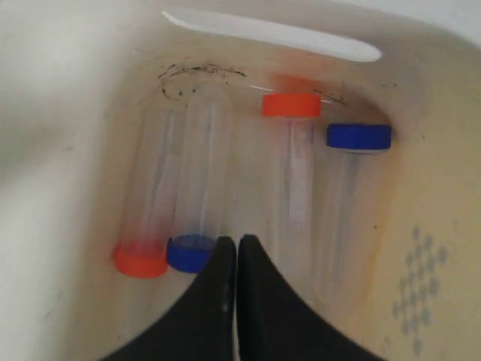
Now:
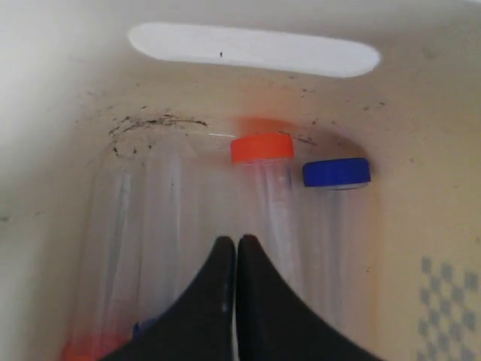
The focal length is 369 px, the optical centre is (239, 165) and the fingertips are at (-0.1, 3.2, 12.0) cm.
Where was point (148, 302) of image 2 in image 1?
[181, 224]
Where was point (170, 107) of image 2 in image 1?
[212, 59]
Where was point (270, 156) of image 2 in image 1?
[296, 114]
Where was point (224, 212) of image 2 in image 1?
[251, 158]
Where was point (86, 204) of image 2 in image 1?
[137, 135]
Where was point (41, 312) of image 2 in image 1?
[98, 216]
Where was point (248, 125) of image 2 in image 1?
[283, 80]
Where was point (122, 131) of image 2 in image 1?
[169, 75]
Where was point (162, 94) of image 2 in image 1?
[201, 51]
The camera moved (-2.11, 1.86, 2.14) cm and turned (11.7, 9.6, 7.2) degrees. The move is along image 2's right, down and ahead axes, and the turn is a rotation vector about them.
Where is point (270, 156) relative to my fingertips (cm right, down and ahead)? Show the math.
Match in image 1: (296, 114)
Lens distortion: small
Without the rotation = (296, 114) rotated by (-11.7, -9.6, -7.2) degrees = (231, 187)
Parallax in x = 231 − 270 = -39 px
Pixels from centre = 231 − 239 = -8 px
Depth = (focal length × move right − pixels from centre × move ahead) ÷ parallax = (369 × (-2.11) − (-8) × 2.14) ÷ (-39) = (-778.59 − (-17.12)) ÷ (-39) = -761.47 ÷ (-39) = 19.5 cm
Right of the camera = (x − centre x) × depth ÷ focal length = (270 − 239) × 19.5 ÷ 369 = 1.6 cm
Down from the camera = (y − centre y) × depth ÷ focal length = (156 − 165) × 19.5 ÷ 369 = -0.5 cm
Offset = (right, down, depth) − fingertips = (1.6, -0.5, 19.5) − (-0.1, 3.2, 12.0) = (1.7, -3.7, 7.5) cm
Between the fingers? no
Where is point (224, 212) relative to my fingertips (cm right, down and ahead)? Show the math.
Match in image 1: (251, 158)
Lens distortion: small
Without the rotation = (251, 158) rotated by (-11.7, -9.6, -7.2) degrees = (192, 237)
Parallax in x = 192 − 224 = -32 px
Pixels from centre = 192 − 239 = -47 px
Depth = (focal length × move right − pixels from centre × move ahead) ÷ parallax = (369 × (-2.11) − (-47) × 2.14) ÷ (-32) = (-778.59 − (-100.58)) ÷ (-32) = -678.01 ÷ (-32) = 21.2 cm
Right of the camera = (x − centre x) × depth ÷ focal length = (224 − 239) × 21.2 ÷ 369 = -0.9 cm
Down from the camera = (y − centre y) × depth ÷ focal length = (212 − 165) × 21.2 ÷ 369 = 2.7 cm
Offset = (right, down, depth) − fingertips = (-0.9, 2.7, 21.2) − (-0.1, 3.2, 12.0) = (-0.8, -0.5, 9.2) cm
Between the fingers? no
